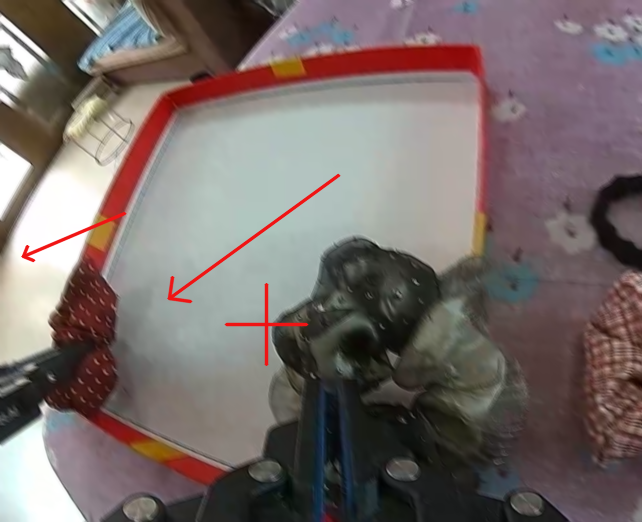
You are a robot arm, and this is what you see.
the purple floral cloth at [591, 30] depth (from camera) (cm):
21
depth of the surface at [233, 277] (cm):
23
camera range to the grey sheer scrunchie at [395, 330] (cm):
13
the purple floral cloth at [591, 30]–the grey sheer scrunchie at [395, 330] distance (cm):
28
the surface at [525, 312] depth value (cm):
16
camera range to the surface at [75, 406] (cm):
20
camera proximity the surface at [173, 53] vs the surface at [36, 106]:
surface at [173, 53]
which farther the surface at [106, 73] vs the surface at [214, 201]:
surface at [106, 73]
